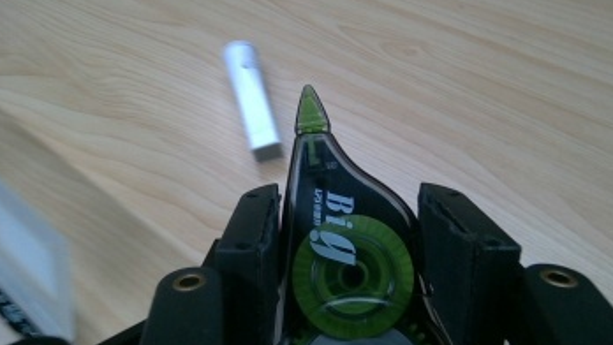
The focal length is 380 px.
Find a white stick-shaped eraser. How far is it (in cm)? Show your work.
Pixel: (252, 108)
Opposite edges: (238, 104), (267, 96)
Size in the image = √((267 - 238)² + (104 - 96)²) = 30 px
Physical size ≈ 1.9 cm
Distance = focal length × physical size / size in the image = 380 × 1.9 / 30 = 24.1 cm
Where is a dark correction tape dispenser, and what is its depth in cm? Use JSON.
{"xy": [344, 266], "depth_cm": 8.8}
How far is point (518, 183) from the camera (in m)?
0.232
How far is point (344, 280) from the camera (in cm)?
8.7
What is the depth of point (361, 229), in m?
0.089
